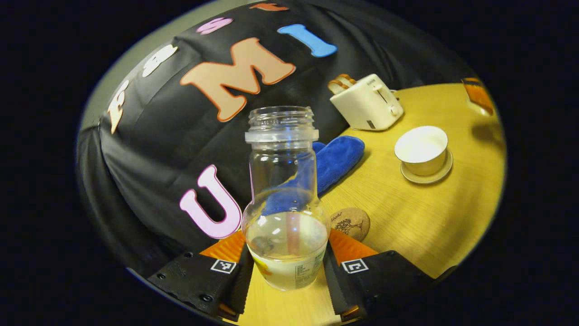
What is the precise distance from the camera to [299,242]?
78mm

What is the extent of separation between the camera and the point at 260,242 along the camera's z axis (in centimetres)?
8.0

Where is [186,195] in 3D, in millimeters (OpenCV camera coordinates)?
(-420, 137, 470)

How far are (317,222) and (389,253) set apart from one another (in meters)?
0.060

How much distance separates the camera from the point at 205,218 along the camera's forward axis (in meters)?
0.482

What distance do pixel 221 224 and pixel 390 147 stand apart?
24.96 inches

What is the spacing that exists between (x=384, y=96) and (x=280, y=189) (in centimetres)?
40.6

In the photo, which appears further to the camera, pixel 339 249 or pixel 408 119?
pixel 408 119

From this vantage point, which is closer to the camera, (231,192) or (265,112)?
(265,112)

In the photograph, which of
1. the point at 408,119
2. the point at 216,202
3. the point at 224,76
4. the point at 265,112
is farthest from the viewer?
the point at 216,202

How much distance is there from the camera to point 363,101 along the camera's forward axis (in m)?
0.302

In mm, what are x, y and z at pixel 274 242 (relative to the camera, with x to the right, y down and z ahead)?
(-9, 53, 78)

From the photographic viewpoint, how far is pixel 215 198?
1.636 ft

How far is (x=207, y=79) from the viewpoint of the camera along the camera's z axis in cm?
38.8

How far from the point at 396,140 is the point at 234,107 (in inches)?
20.19

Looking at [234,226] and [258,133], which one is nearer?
[258,133]

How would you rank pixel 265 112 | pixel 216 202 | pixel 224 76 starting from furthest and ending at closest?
pixel 216 202
pixel 224 76
pixel 265 112

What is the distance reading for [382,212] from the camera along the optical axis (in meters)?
0.179

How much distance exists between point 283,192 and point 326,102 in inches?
22.15

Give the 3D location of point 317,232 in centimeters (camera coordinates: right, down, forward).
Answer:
(1.8, 4.8, 8.2)

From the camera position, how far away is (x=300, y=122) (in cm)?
7.6

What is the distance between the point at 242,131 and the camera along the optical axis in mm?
487
